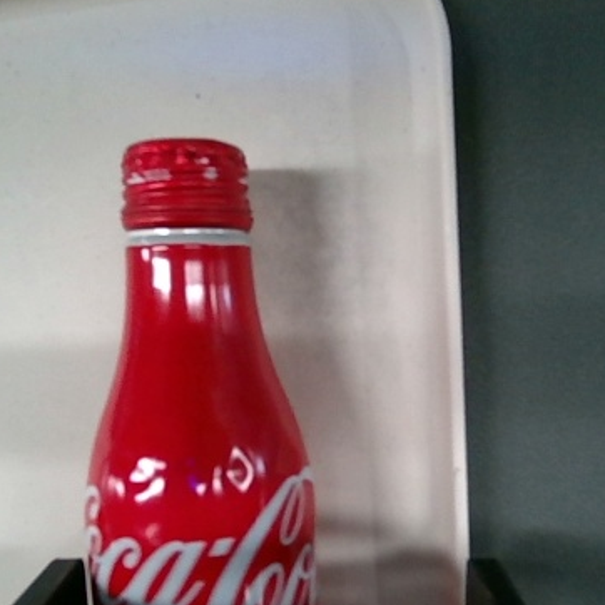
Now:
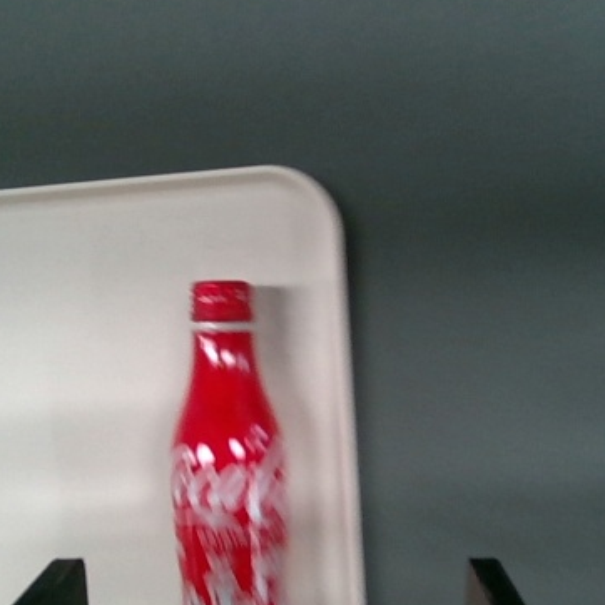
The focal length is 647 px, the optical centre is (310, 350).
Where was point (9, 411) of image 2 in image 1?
out of view
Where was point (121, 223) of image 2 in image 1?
[37, 54]
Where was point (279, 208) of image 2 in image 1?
[328, 14]
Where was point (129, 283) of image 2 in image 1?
[52, 165]
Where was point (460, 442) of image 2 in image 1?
out of view
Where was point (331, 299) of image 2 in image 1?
[426, 194]
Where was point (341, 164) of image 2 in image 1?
out of view
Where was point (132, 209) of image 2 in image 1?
[57, 28]
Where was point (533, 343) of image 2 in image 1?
out of view
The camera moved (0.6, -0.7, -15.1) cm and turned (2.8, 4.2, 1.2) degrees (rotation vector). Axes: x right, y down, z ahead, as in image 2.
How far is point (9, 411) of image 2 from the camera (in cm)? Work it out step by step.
Same point in image 1: out of view, so can't triangulate
Depth by eye ≈ 33.3 cm
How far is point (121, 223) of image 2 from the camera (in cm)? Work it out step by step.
Same point in image 1: (37, 54)
Lens distortion: small
Without the rotation = (37, 54) rotated by (-2.8, -4.2, -1.2) degrees = (-20, 88)
Parallax in x = -20 - 121 = -141 px
Pixels from centre = -20 - 310 = -330 px
Depth = (focal length · move right - pixels from centre · move ahead) / parallax = (647 · 0.6 - (-330) · (-15.1)) / (-141) = (388.2 - 4983) / (-141) = -4594.8 / (-141) = 32.6 cm
